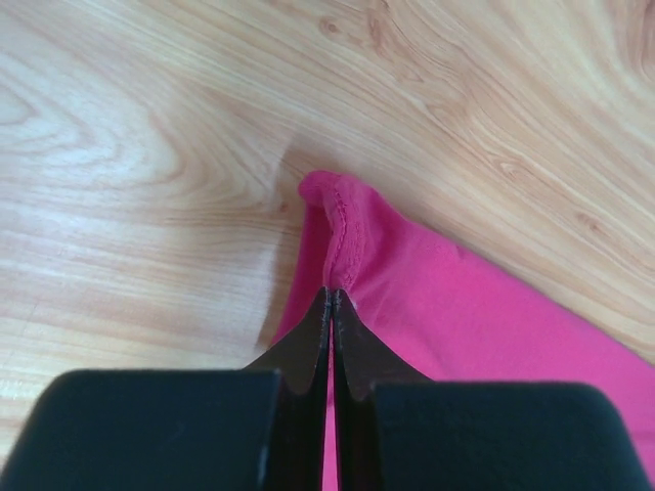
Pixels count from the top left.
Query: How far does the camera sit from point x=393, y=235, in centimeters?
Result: Around 19.1cm.
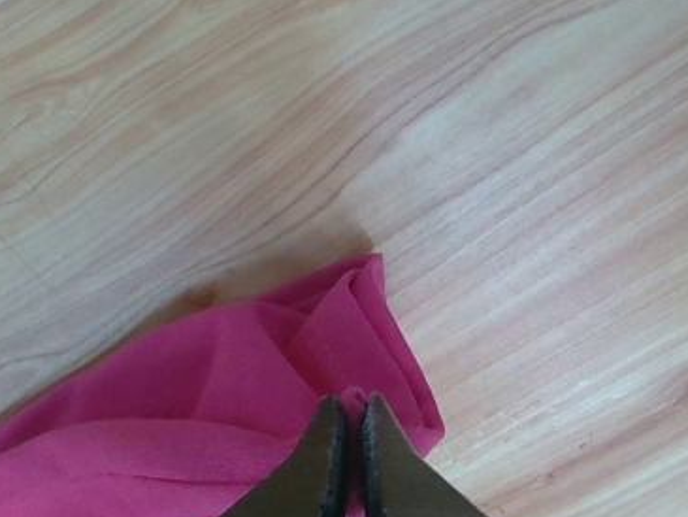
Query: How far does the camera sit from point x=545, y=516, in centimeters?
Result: Around 23.8cm.
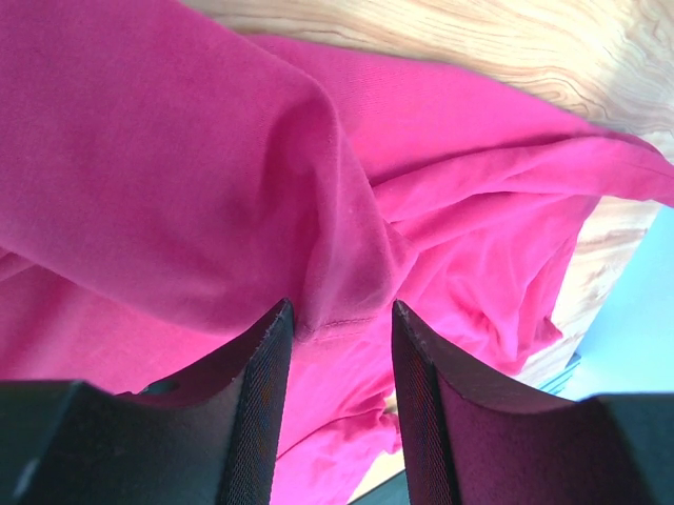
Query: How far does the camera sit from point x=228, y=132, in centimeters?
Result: Around 12.9cm.
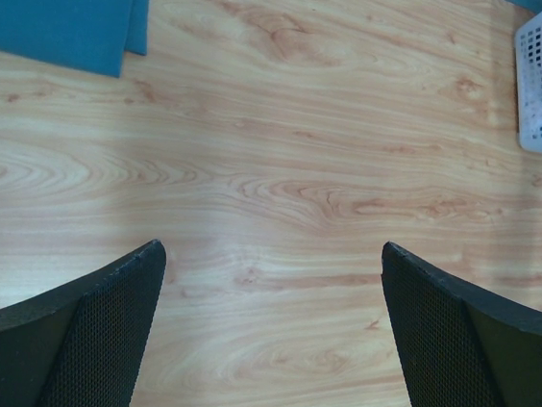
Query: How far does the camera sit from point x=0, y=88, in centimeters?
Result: Around 32.4cm.
